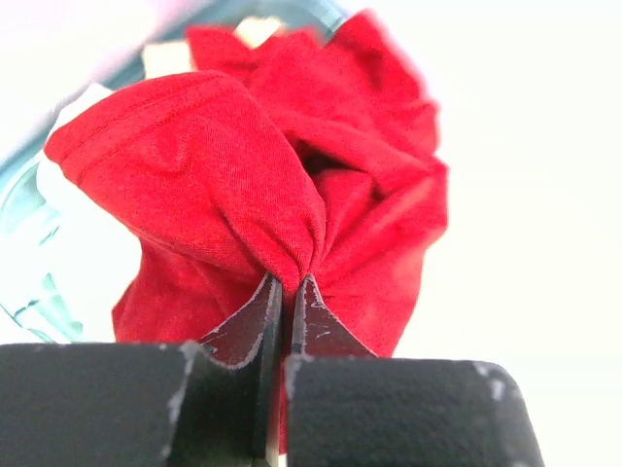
the point at (x=570, y=269) vs the point at (x=405, y=89) farther: the point at (x=570, y=269)
distance to the point at (x=51, y=99) minus distance to the deep red t-shirt at pixel (x=243, y=175): 10.4 centimeters
shallower of the point at (x=141, y=77) and the point at (x=280, y=173): the point at (x=280, y=173)
the point at (x=182, y=221) observed depth: 13.5 centimeters
the point at (x=312, y=220) depth estimate: 13.9 centimeters
straight-line distance the deep red t-shirt at pixel (x=243, y=175) to the point at (x=141, y=77): 21.8 centimeters
